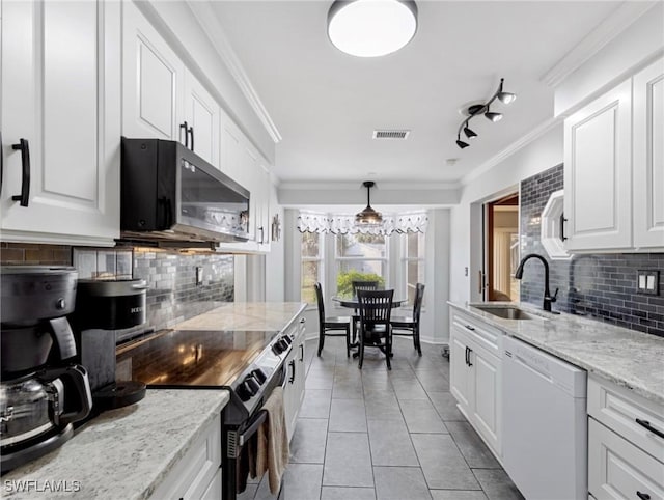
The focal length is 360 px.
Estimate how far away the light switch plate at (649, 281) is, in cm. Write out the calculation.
Endpoints: (648, 270), (648, 294)
Real size ≈ 13.6 cm
Apparent size = 294 - 270 = 24 px
Depth = focal length · real size / apparent size = 360 · 13.6 / 24 = 204.0 cm
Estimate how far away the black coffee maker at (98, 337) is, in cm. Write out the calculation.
Endpoints: (108, 278), (108, 410)
Real size ≈ 38.3 cm
Apparent size = 410 - 278 = 132 px
Depth = focal length · real size / apparent size = 360 · 38.3 / 132 = 104.5 cm
